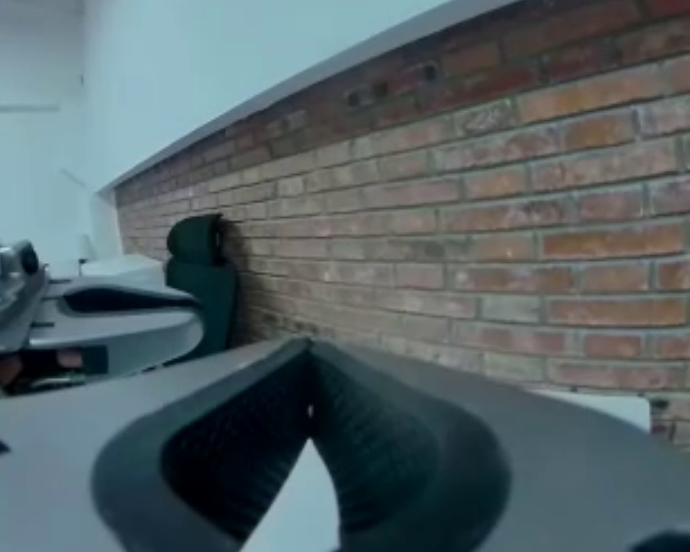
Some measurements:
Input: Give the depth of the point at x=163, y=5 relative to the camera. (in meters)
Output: Roughly 0.847 meters.
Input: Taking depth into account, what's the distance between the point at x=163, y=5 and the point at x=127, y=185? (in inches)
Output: They're about 51.8 inches apart.
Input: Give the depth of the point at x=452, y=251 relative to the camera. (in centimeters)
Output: Depth: 64.2 centimeters.
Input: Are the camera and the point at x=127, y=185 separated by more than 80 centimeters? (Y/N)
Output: Y
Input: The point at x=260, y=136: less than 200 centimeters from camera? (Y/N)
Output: Y
